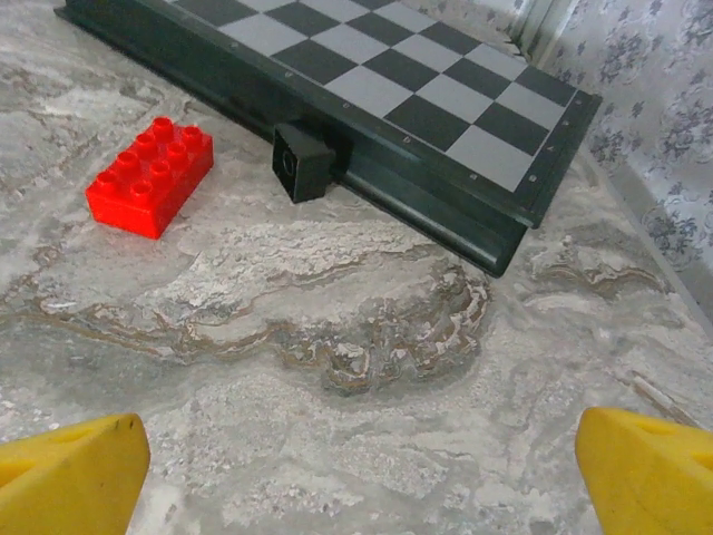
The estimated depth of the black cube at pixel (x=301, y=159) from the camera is 21.8 cm.
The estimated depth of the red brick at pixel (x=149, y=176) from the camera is 20.4 cm.
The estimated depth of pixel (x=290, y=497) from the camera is 15.0 cm.
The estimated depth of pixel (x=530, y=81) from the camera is 30.8 cm.
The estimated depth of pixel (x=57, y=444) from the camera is 7.8 cm.
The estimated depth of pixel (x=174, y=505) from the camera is 14.1 cm.
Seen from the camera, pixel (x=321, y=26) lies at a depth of 29.1 cm.
